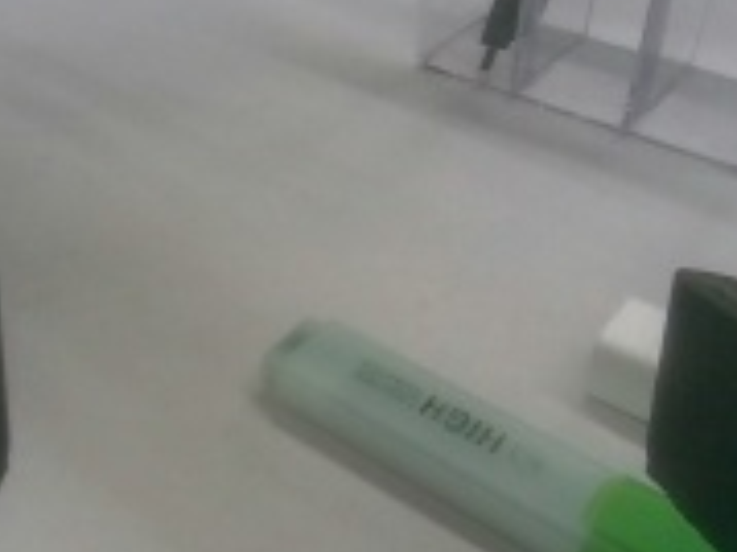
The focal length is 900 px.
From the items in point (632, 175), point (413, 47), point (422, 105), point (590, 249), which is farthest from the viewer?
point (413, 47)

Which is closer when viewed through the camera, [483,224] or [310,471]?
[310,471]

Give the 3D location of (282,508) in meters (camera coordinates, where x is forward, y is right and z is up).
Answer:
(0.197, -0.019, -0.051)

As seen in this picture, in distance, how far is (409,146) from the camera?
1.005ft

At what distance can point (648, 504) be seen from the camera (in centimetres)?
18.5

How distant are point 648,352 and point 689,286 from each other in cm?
11.7

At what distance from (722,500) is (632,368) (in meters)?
0.120

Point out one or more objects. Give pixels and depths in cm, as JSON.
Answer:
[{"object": "green highlighter", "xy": [529, 492], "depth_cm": 18.7}, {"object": "white eraser", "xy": [619, 360], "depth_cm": 21.2}]

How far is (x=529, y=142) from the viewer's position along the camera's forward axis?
0.310m

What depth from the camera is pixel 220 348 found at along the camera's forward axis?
0.233m

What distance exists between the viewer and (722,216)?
281 millimetres

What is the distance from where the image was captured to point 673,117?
11.76 inches

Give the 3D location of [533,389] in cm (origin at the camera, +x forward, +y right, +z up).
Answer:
(22.7, 3.9, -2.8)

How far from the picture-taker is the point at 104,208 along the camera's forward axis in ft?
0.909

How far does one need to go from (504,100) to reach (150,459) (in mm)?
192

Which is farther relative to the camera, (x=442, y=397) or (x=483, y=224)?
(x=483, y=224)

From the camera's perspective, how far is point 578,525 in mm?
182

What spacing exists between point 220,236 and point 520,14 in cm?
12.8
